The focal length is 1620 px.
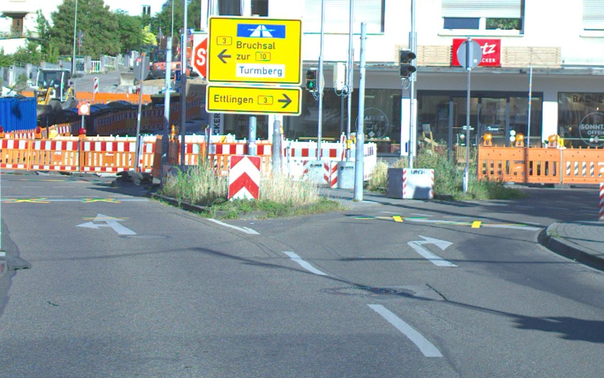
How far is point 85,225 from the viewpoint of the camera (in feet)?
78.9

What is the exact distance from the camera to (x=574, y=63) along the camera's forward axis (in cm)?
4679

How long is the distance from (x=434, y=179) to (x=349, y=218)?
6.27m

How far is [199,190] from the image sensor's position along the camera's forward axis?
98.5 feet

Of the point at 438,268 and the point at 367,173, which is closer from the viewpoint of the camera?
the point at 438,268

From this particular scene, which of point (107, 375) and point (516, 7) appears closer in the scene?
point (107, 375)

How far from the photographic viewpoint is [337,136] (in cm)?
4988

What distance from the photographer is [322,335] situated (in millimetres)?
11771

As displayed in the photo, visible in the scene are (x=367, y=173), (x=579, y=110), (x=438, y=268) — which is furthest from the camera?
(x=579, y=110)

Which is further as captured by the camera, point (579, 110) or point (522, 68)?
point (579, 110)

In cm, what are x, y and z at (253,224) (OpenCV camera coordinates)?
(-75, 54, 2474)

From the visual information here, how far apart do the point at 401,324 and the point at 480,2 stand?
122 feet

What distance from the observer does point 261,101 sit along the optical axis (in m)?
29.1

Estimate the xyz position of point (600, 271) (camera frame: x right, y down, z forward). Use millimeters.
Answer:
(3320, 912, 18043)

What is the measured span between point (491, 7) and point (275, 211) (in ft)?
78.3

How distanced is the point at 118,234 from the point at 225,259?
3701mm

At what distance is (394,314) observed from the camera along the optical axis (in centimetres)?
1323

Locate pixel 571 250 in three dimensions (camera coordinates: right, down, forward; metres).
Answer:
(3.39, 0.77, 20.43)

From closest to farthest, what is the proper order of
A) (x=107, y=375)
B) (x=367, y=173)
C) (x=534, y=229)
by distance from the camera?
(x=107, y=375), (x=534, y=229), (x=367, y=173)

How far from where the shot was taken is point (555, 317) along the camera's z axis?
13151mm

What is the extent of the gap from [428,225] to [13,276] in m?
10.4

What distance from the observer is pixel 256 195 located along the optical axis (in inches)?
1055

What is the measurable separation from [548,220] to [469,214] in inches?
59.1
